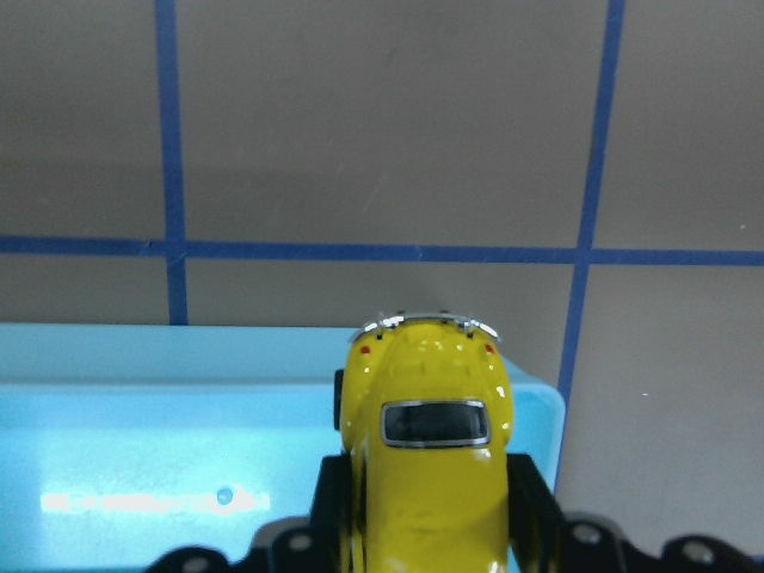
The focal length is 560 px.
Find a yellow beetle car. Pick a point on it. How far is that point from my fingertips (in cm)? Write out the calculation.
Where the fingertips would meet: at (425, 486), depth ≈ 16.0 cm
Yellow beetle car: at (423, 393), depth ≈ 13.6 cm
Forward = object depth - fingertip depth = 13.6 - 16.0 = -2.4 cm
Right of the fingertips ≈ -0.2 cm
Down from the fingertips ≈ -3.1 cm
Distance = √(forward² + right² + down²) = √((-2.4)² + (-0.2)² + (-3.1)²) = 3.9 cm
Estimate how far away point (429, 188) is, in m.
0.317
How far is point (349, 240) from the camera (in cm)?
31.8
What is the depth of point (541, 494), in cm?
13.0
